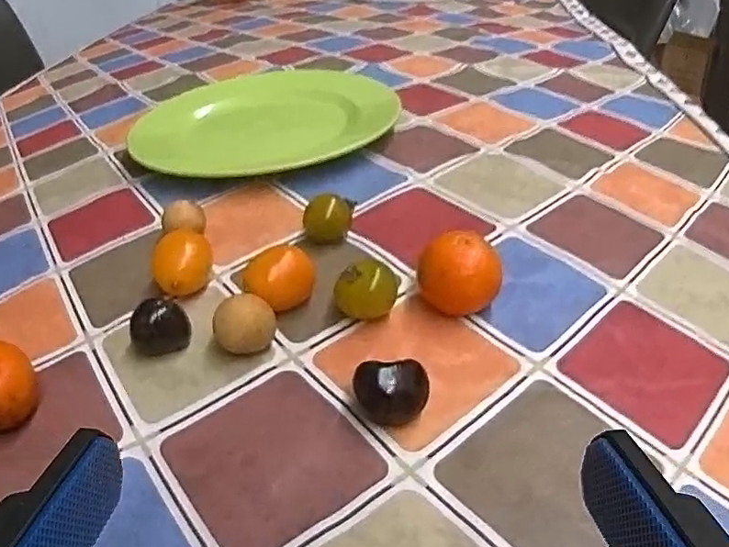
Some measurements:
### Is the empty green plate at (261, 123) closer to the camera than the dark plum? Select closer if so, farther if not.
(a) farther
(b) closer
(a) farther

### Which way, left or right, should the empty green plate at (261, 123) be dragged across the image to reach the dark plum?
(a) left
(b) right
(b) right

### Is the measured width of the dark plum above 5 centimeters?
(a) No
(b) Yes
(a) No

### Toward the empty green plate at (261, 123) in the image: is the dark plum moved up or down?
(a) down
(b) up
(b) up

